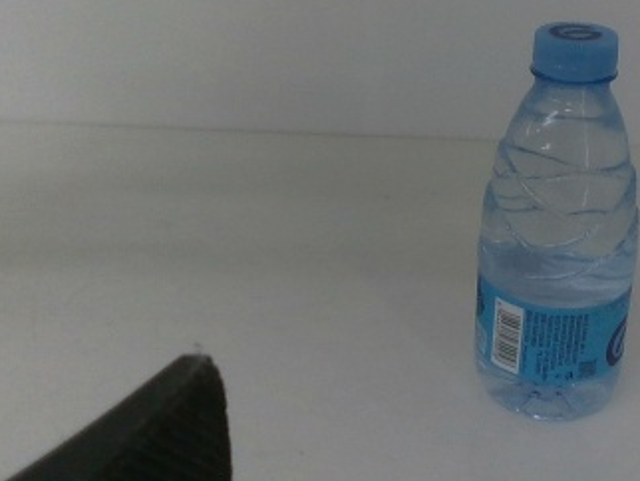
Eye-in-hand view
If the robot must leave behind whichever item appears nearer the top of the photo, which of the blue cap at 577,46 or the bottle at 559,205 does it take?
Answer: the bottle
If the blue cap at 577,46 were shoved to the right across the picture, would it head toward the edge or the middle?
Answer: the edge
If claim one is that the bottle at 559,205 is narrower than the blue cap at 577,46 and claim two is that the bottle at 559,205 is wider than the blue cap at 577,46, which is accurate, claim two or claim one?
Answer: claim two
